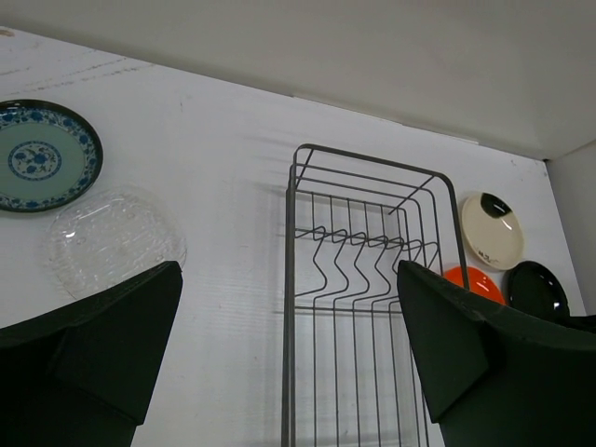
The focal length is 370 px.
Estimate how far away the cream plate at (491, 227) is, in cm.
68.9
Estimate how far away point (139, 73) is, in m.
0.528
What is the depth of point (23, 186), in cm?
42.3
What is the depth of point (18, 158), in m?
0.430
